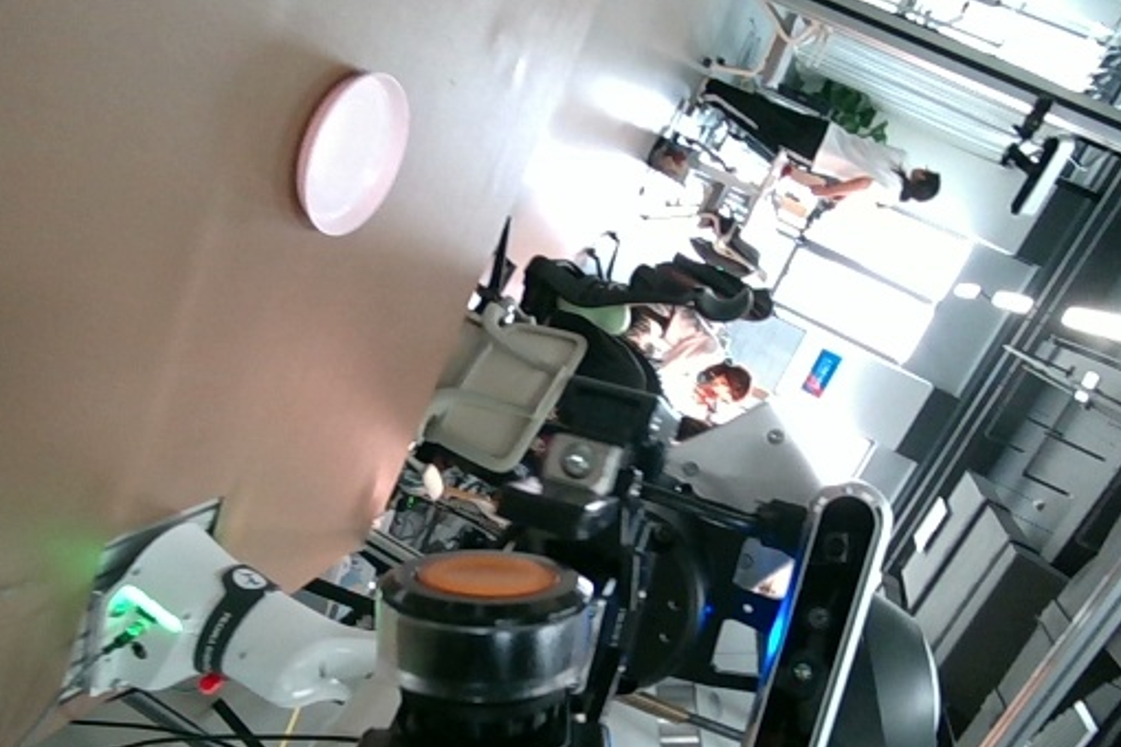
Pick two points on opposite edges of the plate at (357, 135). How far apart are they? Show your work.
Physical span ~ 18.8 cm
Opposite edges: (324, 232), (377, 74)
Span in the image = sqrt((377 - 324)**2 + (232 - 74)**2) = 167 px
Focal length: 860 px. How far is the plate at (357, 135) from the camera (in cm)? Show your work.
Depth = focal length * physical span / span in the image = 860 * 18.8 / 167 = 96.8 cm
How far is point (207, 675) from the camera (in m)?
1.035
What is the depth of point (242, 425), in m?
1.065
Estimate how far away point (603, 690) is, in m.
0.293
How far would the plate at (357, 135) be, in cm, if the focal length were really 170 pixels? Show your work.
Depth = focal length * physical span / span in the image = 170 * 18.8 / 167 = 19.1 cm
